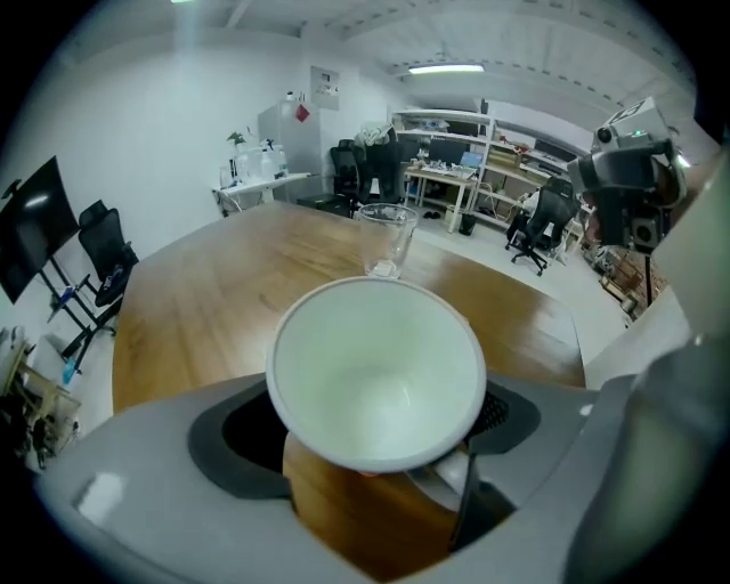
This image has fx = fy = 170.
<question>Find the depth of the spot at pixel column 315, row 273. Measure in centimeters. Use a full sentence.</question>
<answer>The distance from the camera to the spot at pixel column 315, row 273 is 30 centimeters.</answer>
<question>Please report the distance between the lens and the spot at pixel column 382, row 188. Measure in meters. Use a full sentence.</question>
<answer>The estimated depth of the spot at pixel column 382, row 188 from the camera is 1.60 meters.</answer>
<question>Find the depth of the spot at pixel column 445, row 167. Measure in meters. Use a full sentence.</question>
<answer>Along the camera's viewing axis, the spot at pixel column 445, row 167 is 2.12 meters out.</answer>
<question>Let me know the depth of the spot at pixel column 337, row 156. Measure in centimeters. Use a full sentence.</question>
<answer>The camera sees the spot at pixel column 337, row 156 at a depth of 205 centimeters.</answer>
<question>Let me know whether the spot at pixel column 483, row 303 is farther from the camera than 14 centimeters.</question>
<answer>yes</answer>
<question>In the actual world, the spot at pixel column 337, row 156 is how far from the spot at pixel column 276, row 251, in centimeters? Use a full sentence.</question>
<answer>The vector from the spot at pixel column 337, row 156 to the spot at pixel column 276, row 251 has a length of 247 centimeters.</answer>
